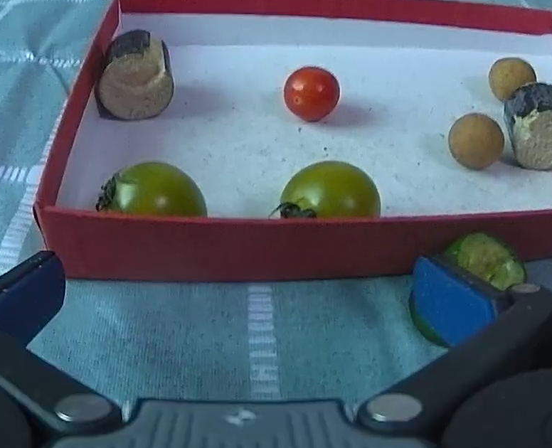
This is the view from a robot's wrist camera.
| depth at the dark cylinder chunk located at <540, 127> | 9 in |
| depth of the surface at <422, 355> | 7 in |
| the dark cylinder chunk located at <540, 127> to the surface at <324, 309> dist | 5 in |
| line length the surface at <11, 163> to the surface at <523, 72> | 11 in |
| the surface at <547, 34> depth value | 13 in |
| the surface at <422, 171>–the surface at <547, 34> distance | 8 in |
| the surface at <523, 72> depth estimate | 11 in |
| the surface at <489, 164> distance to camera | 9 in |
